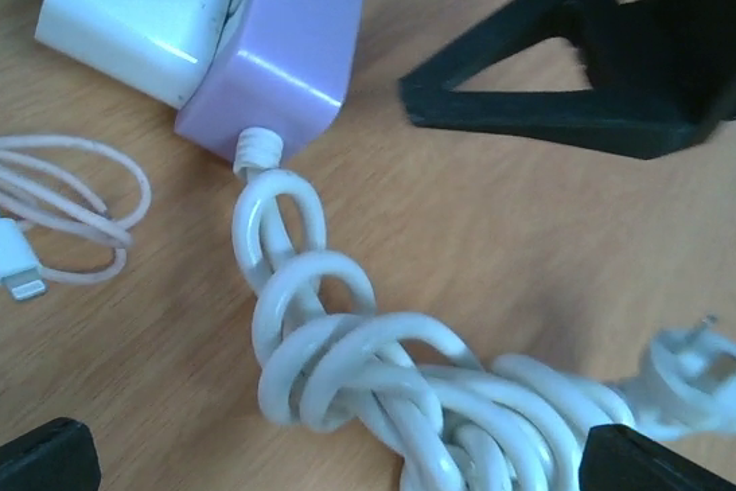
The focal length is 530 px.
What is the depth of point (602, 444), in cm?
8.7
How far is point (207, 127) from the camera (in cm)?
15.1
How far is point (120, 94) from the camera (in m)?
0.17
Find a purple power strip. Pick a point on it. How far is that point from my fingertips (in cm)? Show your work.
Where the fingertips would meet: at (339, 451), depth ≈ 9.5 cm
Purple power strip: at (281, 66), depth ≈ 13.2 cm
Forward = object depth - fingertip depth = 13.2 - 9.5 = 3.7 cm
Right of the fingertips ≈ -1.4 cm
Down from the fingertips ≈ -8.4 cm
Distance = √(forward² + right² + down²) = √(3.7² + (-1.4)² + (-8.4)²) = 9.3 cm
